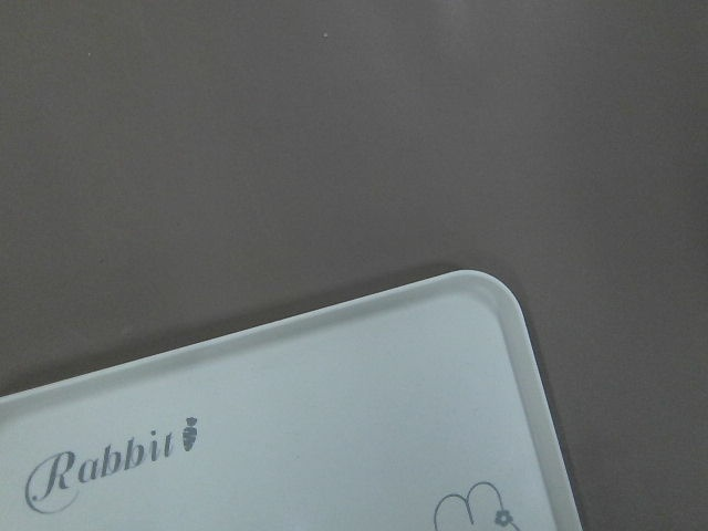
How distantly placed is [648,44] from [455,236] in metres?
0.194

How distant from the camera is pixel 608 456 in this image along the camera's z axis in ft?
1.037

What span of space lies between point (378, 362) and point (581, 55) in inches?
9.38

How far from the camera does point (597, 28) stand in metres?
0.339

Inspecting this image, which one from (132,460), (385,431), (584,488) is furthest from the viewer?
(584,488)

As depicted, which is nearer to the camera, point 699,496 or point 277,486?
point 277,486

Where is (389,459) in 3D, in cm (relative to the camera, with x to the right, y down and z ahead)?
(2.0, 10.7, 28.9)

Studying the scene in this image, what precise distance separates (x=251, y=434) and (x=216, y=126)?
17.0 centimetres

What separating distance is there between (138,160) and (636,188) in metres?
0.306

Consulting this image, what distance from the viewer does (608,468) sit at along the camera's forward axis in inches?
12.41

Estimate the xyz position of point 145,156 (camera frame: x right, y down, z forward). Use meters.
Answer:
(-0.113, -0.061, 0.279)

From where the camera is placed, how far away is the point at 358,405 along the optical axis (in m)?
0.288

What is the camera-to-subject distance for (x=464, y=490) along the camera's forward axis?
29.5 centimetres

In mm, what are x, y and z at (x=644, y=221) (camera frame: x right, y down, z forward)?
(188, -30, 334)

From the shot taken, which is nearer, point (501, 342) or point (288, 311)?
point (288, 311)

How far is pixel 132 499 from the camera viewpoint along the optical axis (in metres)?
0.262

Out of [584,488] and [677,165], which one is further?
[677,165]

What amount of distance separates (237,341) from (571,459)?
0.695 feet

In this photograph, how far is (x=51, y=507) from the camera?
0.837ft

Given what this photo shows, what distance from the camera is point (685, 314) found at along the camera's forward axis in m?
0.334

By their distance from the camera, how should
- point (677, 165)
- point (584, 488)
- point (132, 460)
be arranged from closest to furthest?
1. point (132, 460)
2. point (584, 488)
3. point (677, 165)

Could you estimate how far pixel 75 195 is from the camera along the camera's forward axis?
0.271m

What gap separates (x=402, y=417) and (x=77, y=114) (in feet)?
0.795
